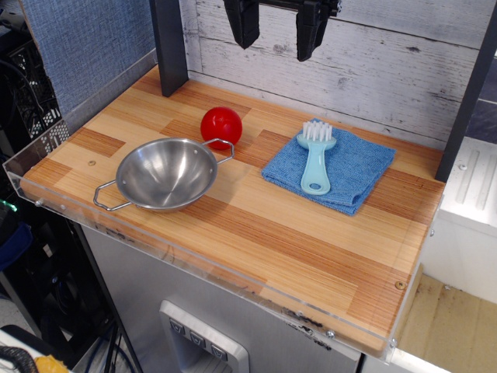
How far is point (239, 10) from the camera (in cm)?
37.4
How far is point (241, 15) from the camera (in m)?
0.38
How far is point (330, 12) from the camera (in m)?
0.34
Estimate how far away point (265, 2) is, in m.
0.37
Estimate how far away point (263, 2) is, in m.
0.37
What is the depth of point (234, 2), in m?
0.37
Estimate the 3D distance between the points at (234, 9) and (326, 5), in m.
0.07
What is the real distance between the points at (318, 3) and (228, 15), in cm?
7.8
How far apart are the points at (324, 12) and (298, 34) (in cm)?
2.5
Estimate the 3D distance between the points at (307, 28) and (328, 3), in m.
0.02
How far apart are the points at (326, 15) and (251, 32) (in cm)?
7.7
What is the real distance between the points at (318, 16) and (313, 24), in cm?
0.7
